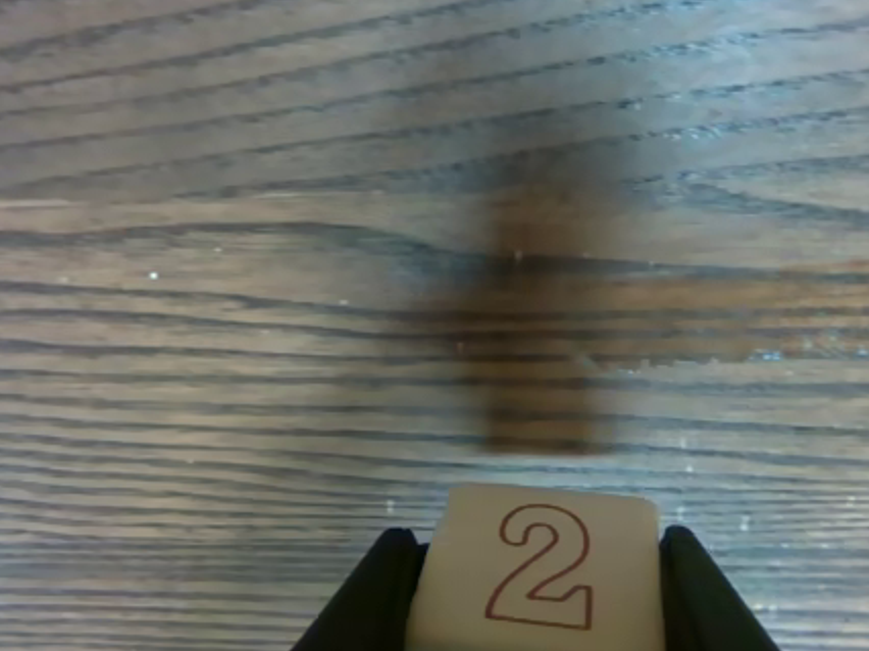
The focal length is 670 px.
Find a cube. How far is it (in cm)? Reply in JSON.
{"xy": [535, 627], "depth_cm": 7.1}
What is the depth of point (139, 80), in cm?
12.0
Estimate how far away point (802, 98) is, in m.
0.11
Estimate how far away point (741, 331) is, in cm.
12.4
